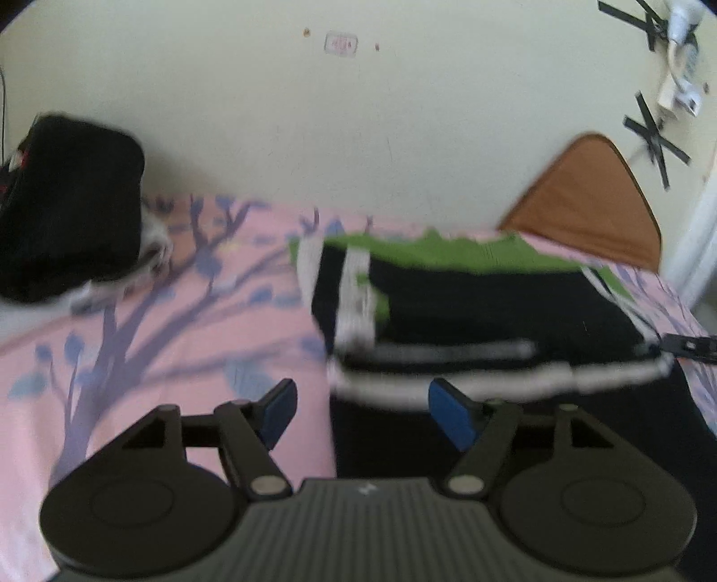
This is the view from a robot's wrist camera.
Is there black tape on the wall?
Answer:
Yes, at the upper right.
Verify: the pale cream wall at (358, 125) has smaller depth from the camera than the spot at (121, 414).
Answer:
Nope
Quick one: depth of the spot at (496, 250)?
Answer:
14.2 inches
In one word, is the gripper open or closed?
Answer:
Open
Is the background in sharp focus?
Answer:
No, the bed and wall behind the gripper look soft and blurry.
